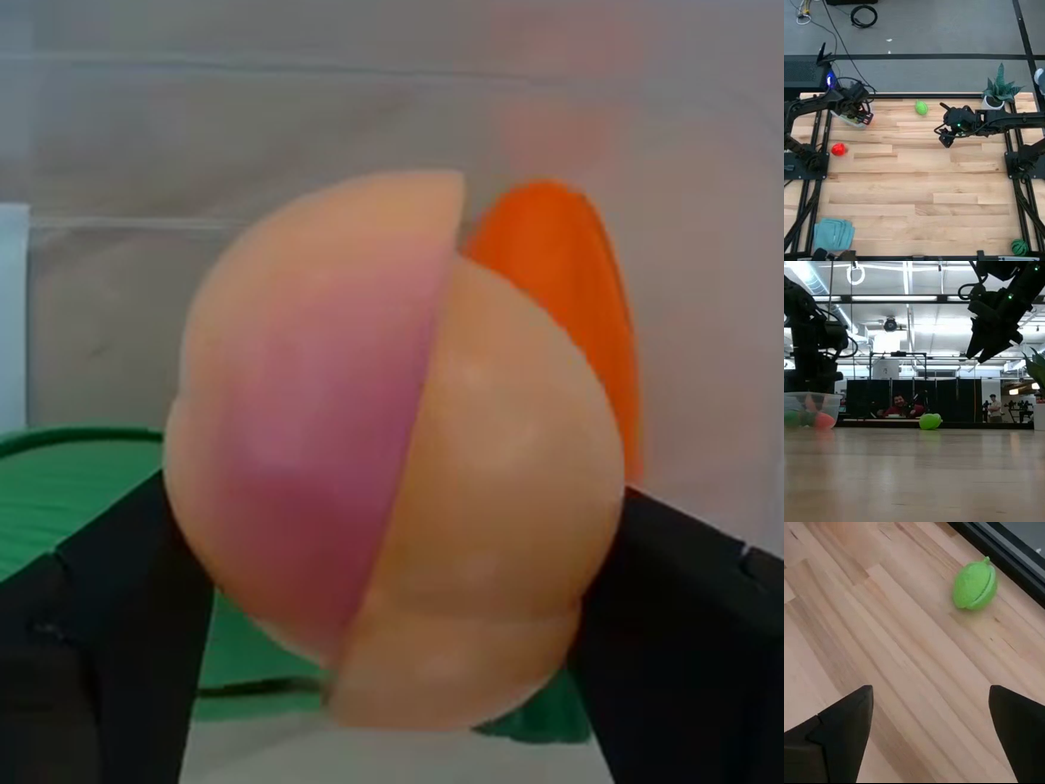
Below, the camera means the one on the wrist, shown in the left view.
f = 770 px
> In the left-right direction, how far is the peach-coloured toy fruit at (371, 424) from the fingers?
0.4 cm left
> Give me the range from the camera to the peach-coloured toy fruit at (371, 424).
~7.5 cm
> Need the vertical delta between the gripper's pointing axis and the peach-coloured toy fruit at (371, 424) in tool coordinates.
2.4 cm up
